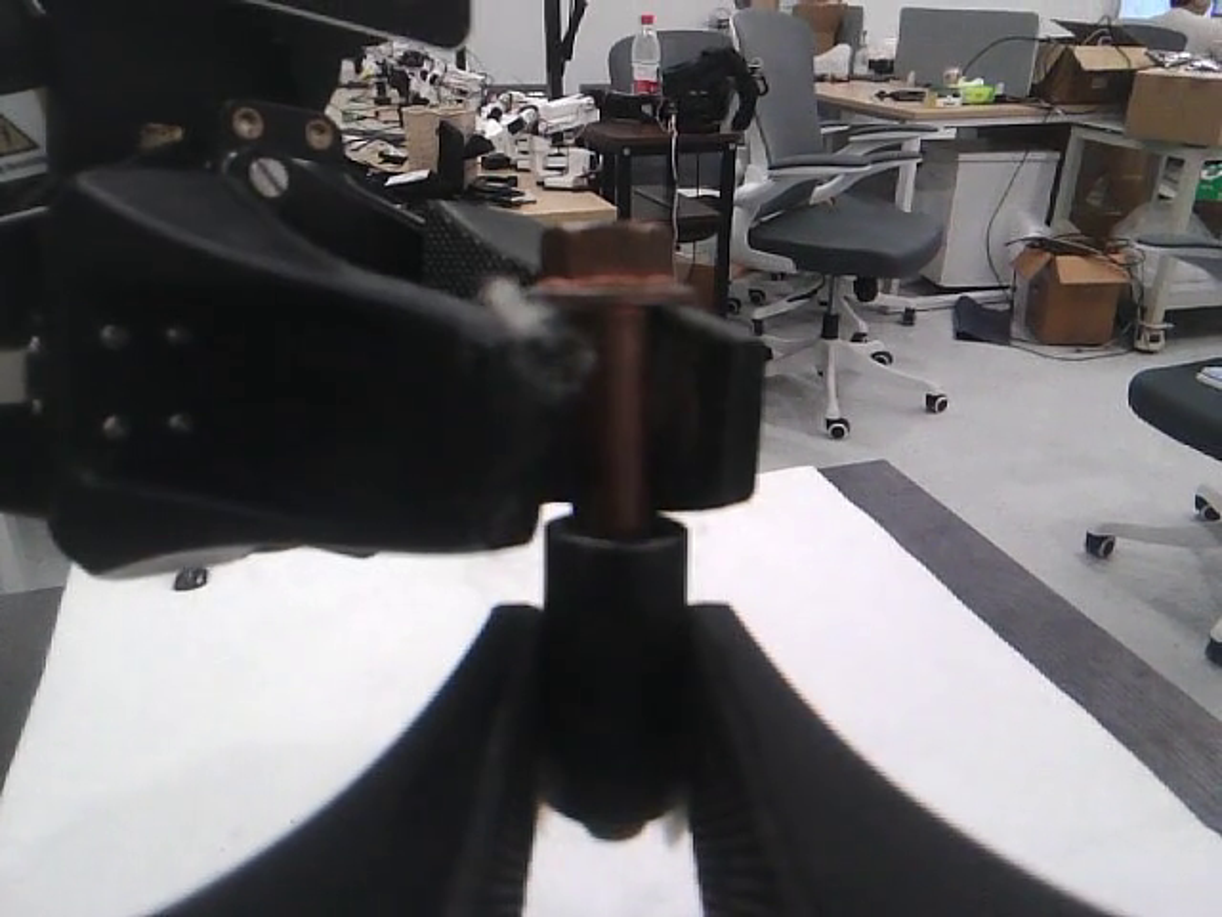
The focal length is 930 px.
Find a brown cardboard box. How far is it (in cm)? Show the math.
Position in the image: (1173, 106)
Edge pixels: (1173, 139), (1178, 71)
Size in the image = √((1178 − 1173)² + (139 − 71)²) = 68 px
Physical size ≈ 20.5 cm
Distance from the camera = focal length × physical size / size in the image = 930 × 20.5 / 68 = 280.4 cm
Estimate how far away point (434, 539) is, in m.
0.093
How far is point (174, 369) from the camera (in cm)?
11.6
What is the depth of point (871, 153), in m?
2.754
